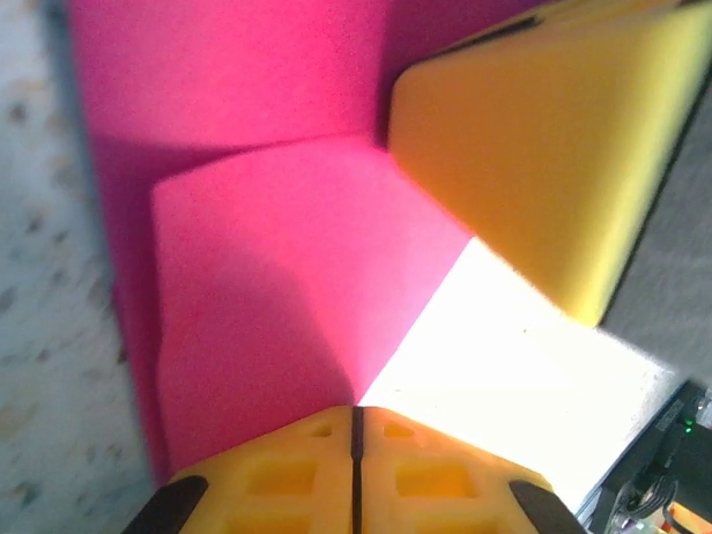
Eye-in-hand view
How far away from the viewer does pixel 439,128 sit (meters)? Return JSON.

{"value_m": 0.062}

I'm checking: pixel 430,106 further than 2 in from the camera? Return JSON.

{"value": true}

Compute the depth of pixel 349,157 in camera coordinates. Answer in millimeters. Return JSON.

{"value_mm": 69}

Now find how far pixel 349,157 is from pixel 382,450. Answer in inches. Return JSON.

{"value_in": 1.8}

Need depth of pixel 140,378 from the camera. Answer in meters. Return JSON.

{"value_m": 0.061}

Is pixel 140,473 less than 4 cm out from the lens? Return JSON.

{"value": false}

